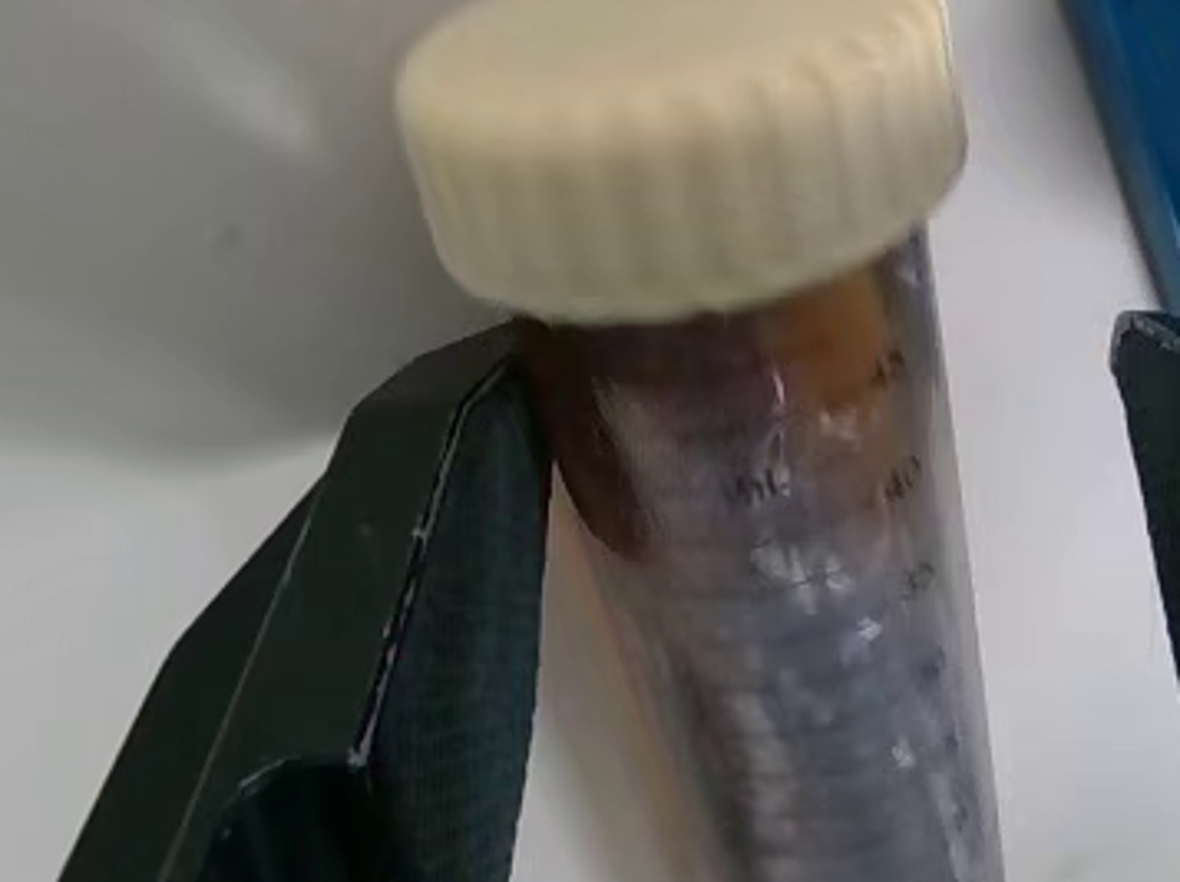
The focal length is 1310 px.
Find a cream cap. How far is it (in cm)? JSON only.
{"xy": [682, 120], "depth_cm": 7.6}
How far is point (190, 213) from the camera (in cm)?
9.1
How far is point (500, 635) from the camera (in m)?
0.086
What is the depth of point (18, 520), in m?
0.096
